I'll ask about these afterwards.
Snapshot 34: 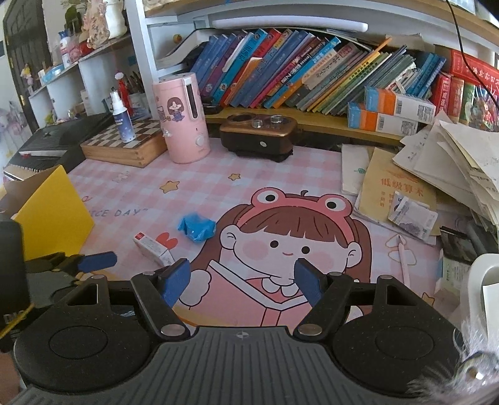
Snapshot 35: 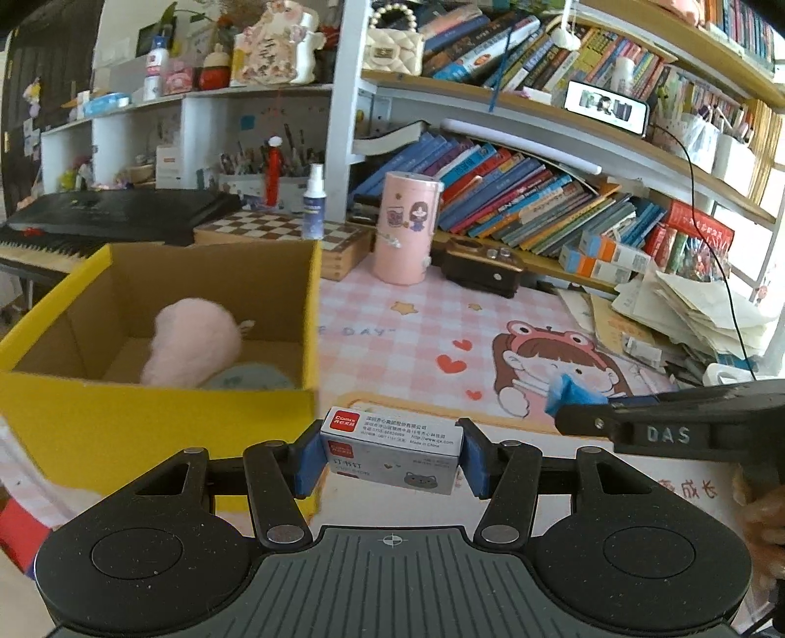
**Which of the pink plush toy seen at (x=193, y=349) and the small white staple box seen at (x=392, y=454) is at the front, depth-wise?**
the small white staple box

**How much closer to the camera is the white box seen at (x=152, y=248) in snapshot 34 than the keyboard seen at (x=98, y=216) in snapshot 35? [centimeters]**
35.4 cm

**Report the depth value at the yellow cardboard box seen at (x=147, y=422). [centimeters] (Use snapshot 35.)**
15.5 cm

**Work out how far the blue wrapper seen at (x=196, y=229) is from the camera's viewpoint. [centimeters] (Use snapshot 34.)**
26.5 cm

